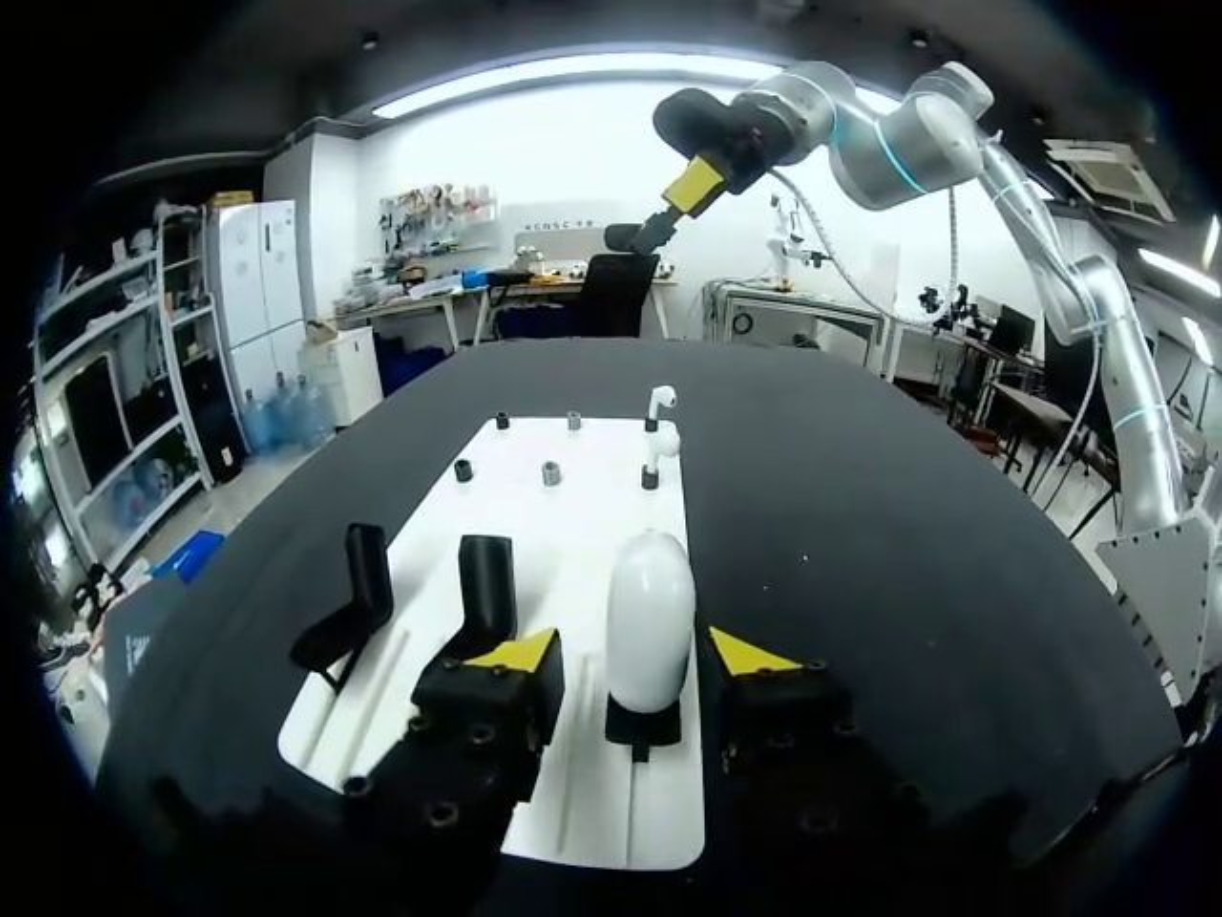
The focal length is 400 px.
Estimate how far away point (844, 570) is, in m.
0.194
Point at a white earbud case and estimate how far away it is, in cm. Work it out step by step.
Location: (650, 616)
Edge pixels: (606, 621), (692, 621)
Span in pixels = 692 − 606 = 86 px
True span ≈ 2.2 cm
Depth = focal length × true span ÷ span in pixels = 400 × 2.2 ÷ 86 = 10.2 cm
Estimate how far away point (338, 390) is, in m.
2.016
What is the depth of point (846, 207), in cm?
225.4
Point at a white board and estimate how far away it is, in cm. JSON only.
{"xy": [564, 505], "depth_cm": 22.6}
